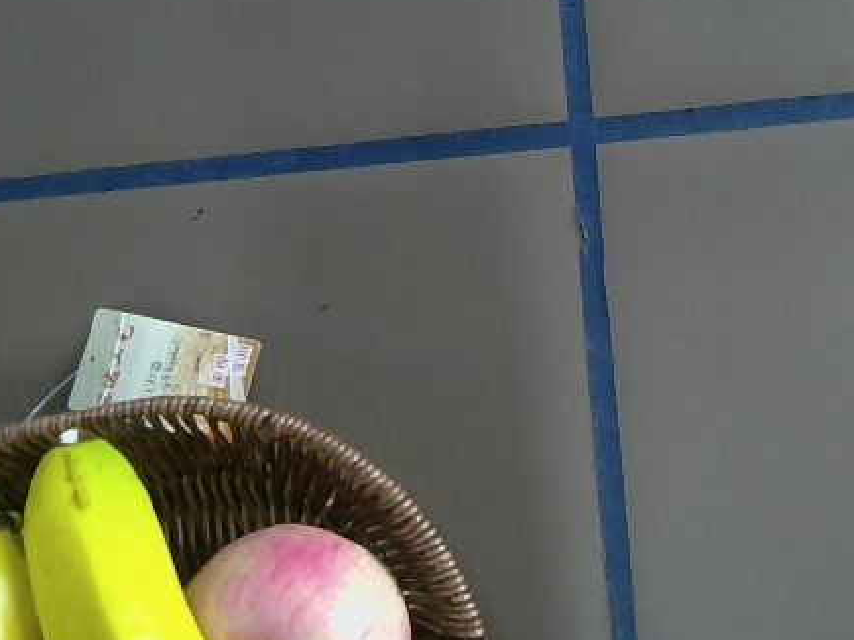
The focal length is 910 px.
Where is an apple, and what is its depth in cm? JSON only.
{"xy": [296, 619], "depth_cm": 28.7}
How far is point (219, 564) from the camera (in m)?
0.30
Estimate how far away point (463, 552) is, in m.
0.36
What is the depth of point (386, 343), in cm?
36.5
